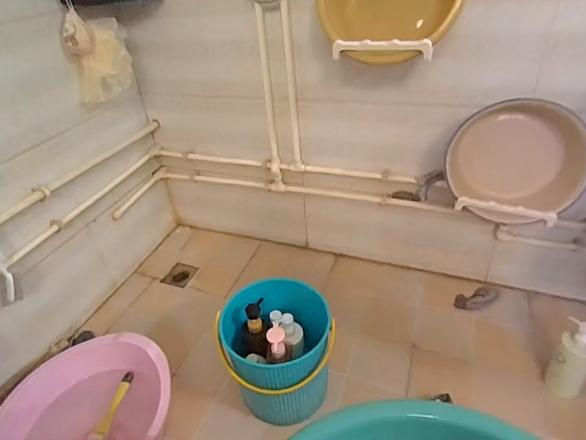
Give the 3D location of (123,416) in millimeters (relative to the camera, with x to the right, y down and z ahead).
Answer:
(-412, 473, 963)

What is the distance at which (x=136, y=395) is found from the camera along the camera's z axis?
0.989m

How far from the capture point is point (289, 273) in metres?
1.382

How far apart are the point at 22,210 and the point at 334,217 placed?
3.043 feet

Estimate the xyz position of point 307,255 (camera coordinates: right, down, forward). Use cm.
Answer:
(5.1, 12.8, 146.7)

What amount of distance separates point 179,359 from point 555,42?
1.228 meters

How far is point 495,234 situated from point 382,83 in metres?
0.562

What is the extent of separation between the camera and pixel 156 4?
1119 millimetres

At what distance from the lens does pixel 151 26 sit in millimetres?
1176

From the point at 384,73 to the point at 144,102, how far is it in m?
0.852

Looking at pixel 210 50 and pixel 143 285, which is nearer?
pixel 210 50

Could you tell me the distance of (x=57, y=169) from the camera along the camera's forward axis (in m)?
1.072

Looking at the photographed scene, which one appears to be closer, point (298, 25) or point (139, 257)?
point (298, 25)

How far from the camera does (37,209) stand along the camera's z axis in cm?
103.5

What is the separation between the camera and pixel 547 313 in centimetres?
120.5

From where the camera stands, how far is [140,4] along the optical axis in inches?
43.84

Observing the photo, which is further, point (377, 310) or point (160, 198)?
point (160, 198)

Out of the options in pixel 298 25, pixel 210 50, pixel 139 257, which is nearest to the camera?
pixel 298 25

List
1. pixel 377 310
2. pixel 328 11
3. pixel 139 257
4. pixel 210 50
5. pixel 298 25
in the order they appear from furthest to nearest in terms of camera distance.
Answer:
pixel 139 257 → pixel 377 310 → pixel 210 50 → pixel 298 25 → pixel 328 11

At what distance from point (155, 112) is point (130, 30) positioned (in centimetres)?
29.3

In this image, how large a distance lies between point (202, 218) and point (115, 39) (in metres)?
0.747

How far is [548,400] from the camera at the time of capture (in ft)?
3.165

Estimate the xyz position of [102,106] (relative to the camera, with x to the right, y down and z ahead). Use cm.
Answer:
(-59.4, -35.3, 116.3)
